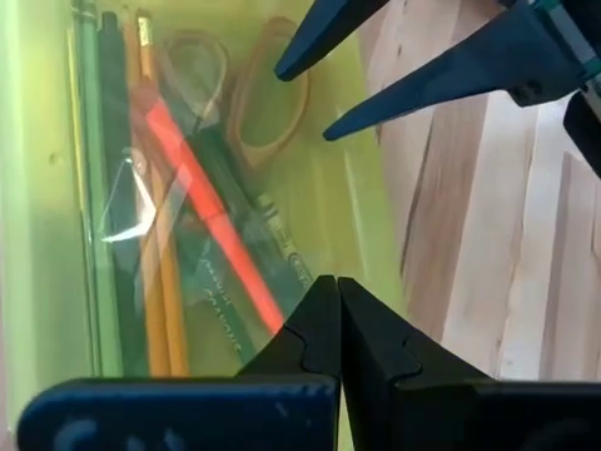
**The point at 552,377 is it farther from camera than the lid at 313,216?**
yes

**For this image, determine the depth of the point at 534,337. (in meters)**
0.276 meters

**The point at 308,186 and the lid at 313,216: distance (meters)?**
0.016 meters

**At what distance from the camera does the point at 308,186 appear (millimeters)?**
206 millimeters

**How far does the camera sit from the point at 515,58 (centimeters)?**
12.0 centimeters

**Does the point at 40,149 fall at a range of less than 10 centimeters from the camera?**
no

